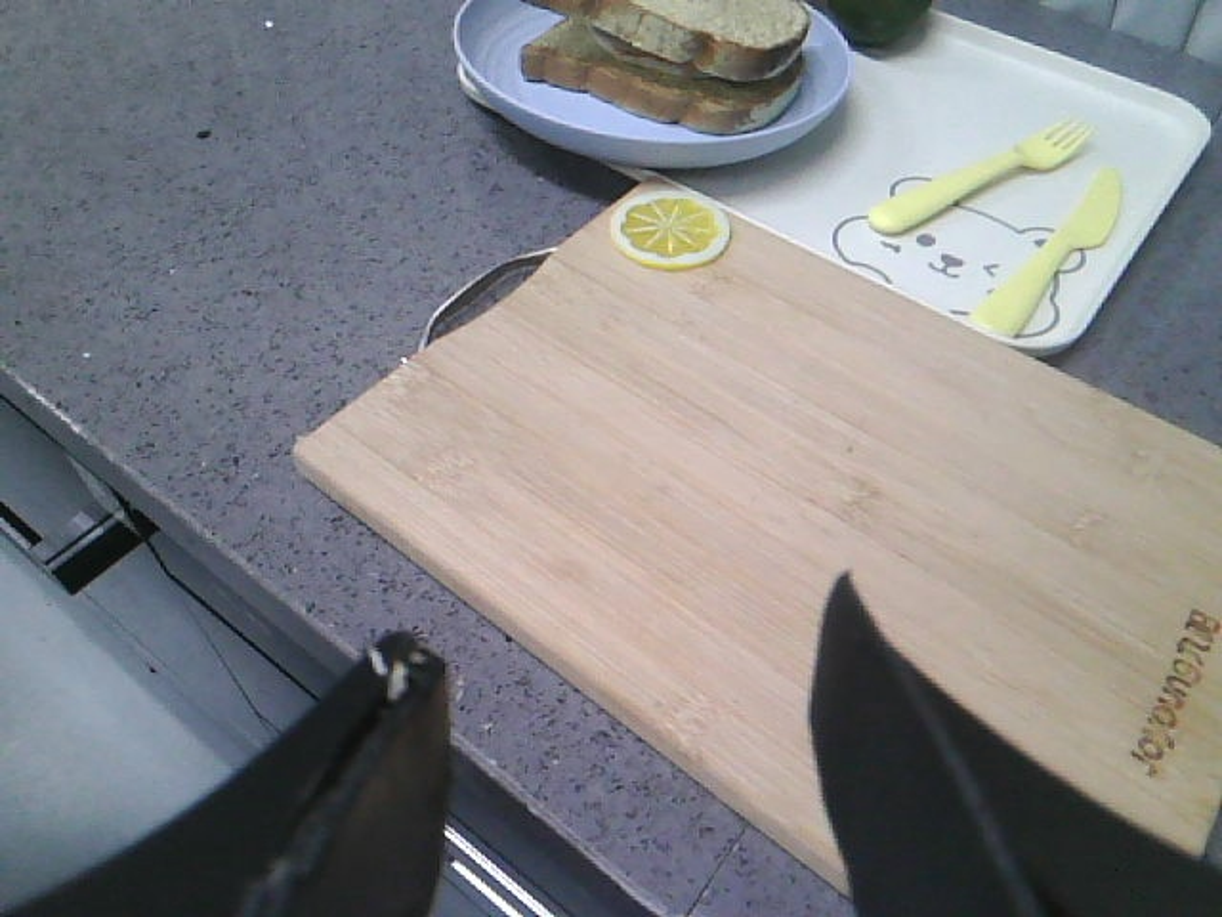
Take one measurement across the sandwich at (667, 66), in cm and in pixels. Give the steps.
Actual size ~ 15.8 cm
Edge pixels: (522, 66), (802, 66)
Size in pixels = 802 - 522 = 280 px
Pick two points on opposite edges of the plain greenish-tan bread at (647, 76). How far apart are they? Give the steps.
Actual size ~ 15.2 cm
Edge pixels: (521, 53), (790, 102)
Size in pixels = sqrt((790 - 521)**2 + (102 - 53)**2) = 273 px
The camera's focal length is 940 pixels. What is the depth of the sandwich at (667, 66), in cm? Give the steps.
Distance from the camera = focal length * actual size / size in pixels = 940 * 15.8 / 280 = 53.0 cm
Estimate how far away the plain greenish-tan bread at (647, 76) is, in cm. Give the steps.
Distance from the camera = focal length * actual size / size in pixels = 940 * 15.2 / 273 = 52.3 cm
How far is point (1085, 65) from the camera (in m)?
0.580
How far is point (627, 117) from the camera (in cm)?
51.8
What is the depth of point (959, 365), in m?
0.408
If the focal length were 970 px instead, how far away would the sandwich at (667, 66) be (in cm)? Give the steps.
Distance from the camera = focal length * actual size / size in pixels = 970 * 15.8 / 280 = 54.7 cm
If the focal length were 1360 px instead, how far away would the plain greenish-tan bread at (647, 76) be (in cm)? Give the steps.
Distance from the camera = focal length * actual size / size in pixels = 1360 * 15.2 / 273 = 75.7 cm
